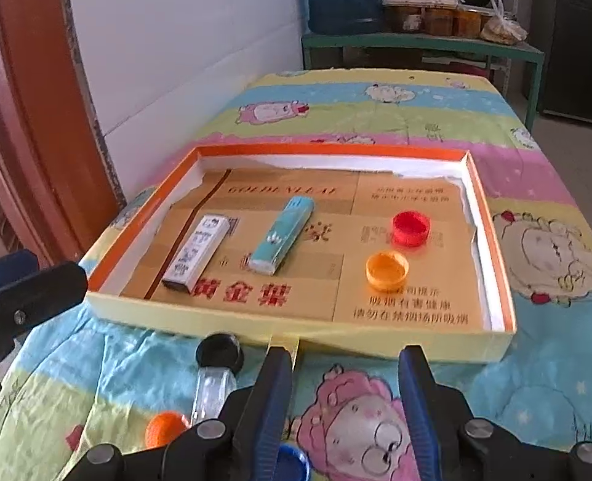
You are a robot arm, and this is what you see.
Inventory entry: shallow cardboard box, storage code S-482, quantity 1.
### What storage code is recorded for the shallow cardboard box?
S-482

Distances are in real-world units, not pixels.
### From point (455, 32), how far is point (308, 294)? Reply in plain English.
Looks like 1.209 m.

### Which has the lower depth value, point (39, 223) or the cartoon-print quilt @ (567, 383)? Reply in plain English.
the cartoon-print quilt @ (567, 383)

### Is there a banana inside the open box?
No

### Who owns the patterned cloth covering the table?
The photo cannot tell

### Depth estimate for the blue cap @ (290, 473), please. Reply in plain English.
0.170 m from the camera.

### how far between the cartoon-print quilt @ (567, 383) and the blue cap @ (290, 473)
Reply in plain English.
Just about 0.178 m.

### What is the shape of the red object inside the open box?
Round

